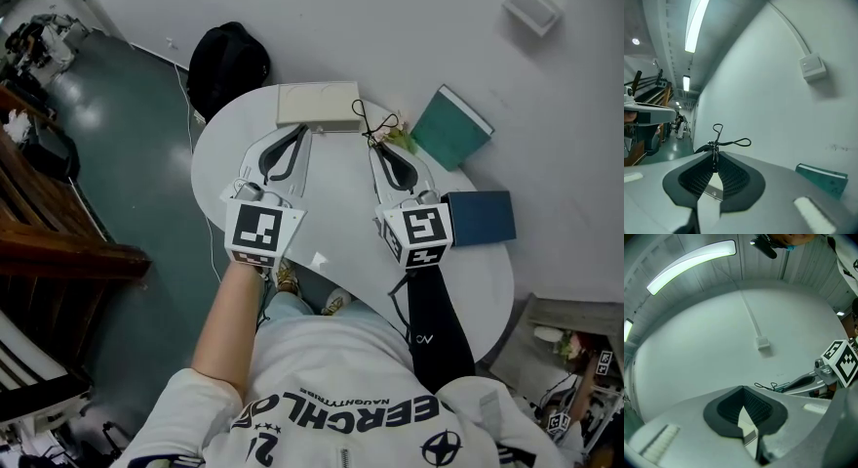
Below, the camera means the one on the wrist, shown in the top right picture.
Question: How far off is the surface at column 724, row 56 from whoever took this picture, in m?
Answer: Around 1.053 m

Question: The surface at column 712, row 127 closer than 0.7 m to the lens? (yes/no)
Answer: No

